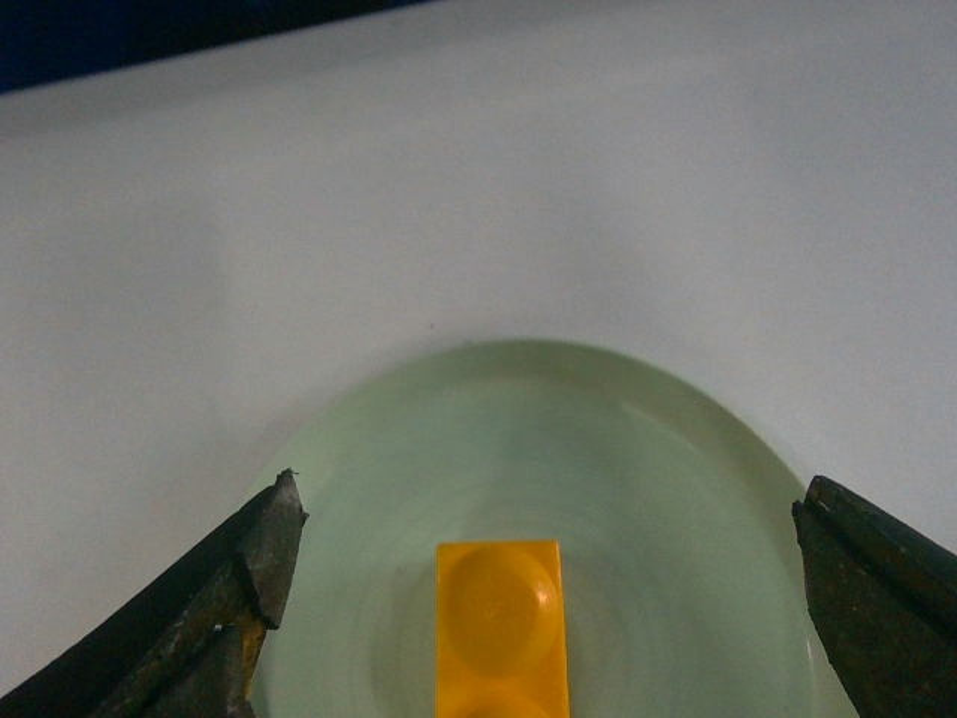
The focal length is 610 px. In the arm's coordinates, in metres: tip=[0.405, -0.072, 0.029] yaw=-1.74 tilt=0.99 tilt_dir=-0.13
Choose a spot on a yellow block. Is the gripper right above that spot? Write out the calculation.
Yellow block: at (503, 623)
Spot straight below the gripper: (545, 540)
Error right in the picture ≈ -0.011 m
Error up in the picture ≈ -0.015 m
Picture right, in the arm's axes = (cos(yaw), sin(yaw)) = (cos(-1.74), sin(-1.74)) = (-0.168, -0.986)
Picture up, in the arm's axes = (-sin(yaw), cos(yaw)) = (0.986, -0.168)
Move = error right * picture right + error up * picture up = -0.011 * (-0.168, -0.986) + (-0.015) * (0.986, -0.168) = (-0.013, 0.013) m
Goal = tip + move = (0.405, -0.072) + (-0.013, 0.013) = (0.392, -0.059) m
Length of the move = sqrt((-0.013)^2 + 0.013^2) = 0.018 m
Lined up (within 0.02 m)? 0.018 < 0.02, so yes
